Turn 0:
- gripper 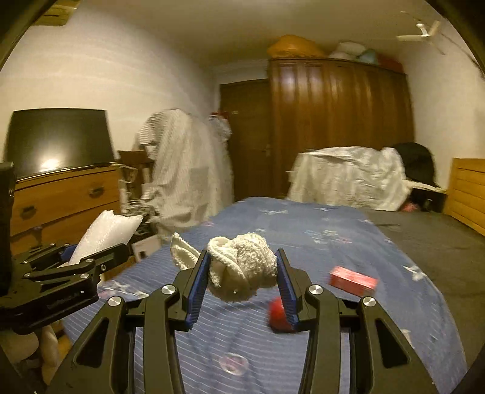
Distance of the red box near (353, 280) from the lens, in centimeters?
38.4 centimetres
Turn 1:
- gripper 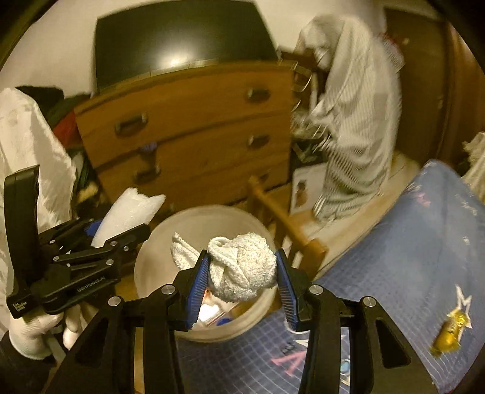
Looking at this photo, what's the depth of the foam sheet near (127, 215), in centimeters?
17.2 centimetres
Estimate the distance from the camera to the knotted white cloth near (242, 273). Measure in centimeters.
10.8 centimetres
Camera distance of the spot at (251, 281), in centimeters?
10.5 centimetres
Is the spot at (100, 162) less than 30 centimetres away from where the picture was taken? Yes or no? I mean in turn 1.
no
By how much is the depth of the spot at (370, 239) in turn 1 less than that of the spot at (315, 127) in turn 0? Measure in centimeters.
155.7 centimetres
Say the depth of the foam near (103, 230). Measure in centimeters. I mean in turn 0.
15.9 centimetres
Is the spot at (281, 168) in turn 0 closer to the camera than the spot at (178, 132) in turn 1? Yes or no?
no
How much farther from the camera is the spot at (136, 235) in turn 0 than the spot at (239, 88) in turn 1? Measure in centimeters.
55.5 centimetres
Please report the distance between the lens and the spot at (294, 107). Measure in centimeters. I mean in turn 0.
190.3 centimetres
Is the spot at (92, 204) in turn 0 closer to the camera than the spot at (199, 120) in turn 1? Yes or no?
no
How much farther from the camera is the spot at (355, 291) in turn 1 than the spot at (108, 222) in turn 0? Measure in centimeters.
8.0 centimetres
